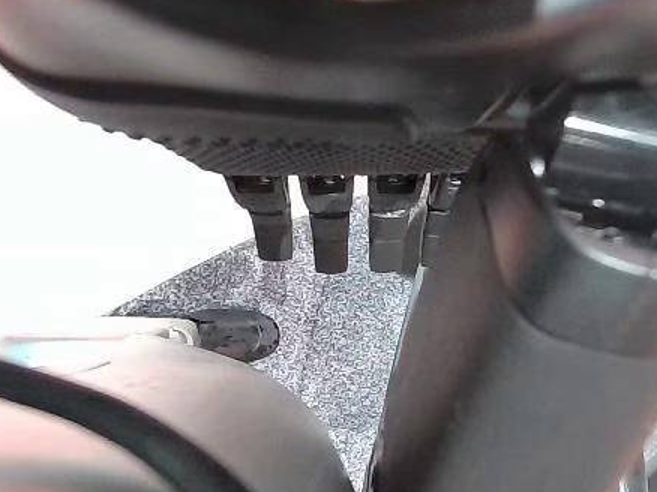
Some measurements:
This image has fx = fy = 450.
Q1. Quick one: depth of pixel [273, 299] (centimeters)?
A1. 61.3 cm

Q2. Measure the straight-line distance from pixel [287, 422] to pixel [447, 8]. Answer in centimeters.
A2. 6.8 cm

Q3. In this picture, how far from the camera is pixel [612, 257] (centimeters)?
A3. 5.0 cm

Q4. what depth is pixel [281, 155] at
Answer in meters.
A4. 0.077 m

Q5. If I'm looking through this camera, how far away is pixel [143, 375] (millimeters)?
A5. 79 mm

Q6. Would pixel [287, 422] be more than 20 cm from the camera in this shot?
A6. no

